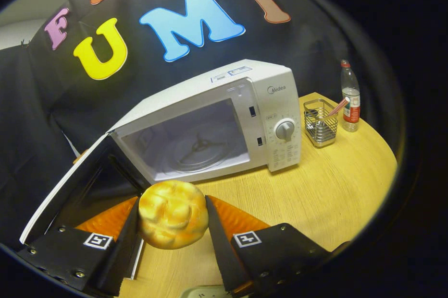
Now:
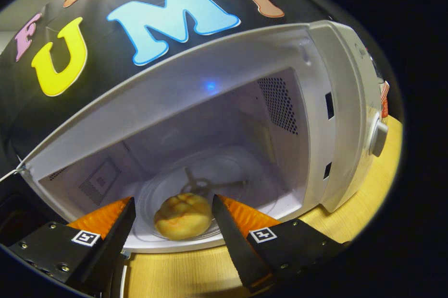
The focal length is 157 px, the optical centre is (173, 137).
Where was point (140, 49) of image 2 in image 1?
[168, 49]
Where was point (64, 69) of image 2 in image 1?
[108, 60]
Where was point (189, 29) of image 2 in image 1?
[204, 36]
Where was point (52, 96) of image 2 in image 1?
[98, 79]
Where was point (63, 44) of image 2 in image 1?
[104, 40]
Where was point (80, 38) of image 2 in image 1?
[118, 36]
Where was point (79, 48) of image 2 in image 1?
[119, 44]
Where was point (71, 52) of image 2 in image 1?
[112, 47]
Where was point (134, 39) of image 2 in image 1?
[164, 41]
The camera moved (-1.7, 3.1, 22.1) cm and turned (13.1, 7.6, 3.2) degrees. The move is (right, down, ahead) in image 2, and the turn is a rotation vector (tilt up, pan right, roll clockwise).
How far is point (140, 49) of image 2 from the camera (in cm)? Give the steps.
Match in image 1: (168, 49)
Lens distortion: too large to triangulate
Depth ≈ 38.3 cm
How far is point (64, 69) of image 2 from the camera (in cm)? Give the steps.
Match in image 1: (108, 60)
Lens distortion: too large to triangulate
Depth ≈ 40.5 cm
